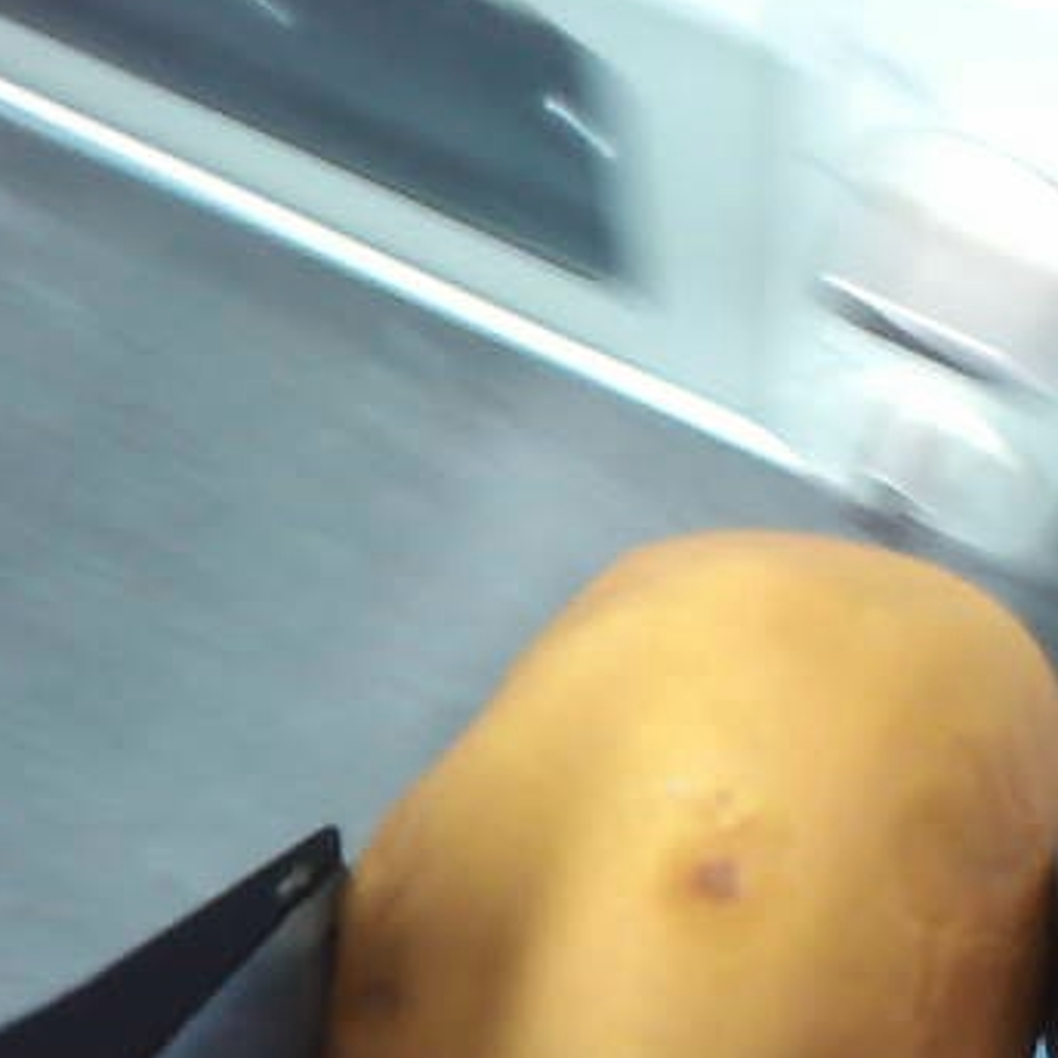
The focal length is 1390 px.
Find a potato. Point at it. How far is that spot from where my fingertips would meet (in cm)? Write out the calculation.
Where the fingertips would meet: at (689, 864), depth ~ 13.4 cm
Potato: at (689, 954), depth ~ 9.4 cm
Ahead = object depth - fingertip depth = 9.4 - 13.4 = -4.0 cm
Right of the fingertips ~ 0.0 cm
Down from the fingertips ~ -0.2 cm
Straight-line distance = sqrt(ahead**2 + right**2 + down**2) = sqrt((-4.0)**2 + 0.0**2 + (-0.2)**2) = 4.0 cm
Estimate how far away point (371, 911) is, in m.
0.113
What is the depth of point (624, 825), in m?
0.100
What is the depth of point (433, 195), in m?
0.297
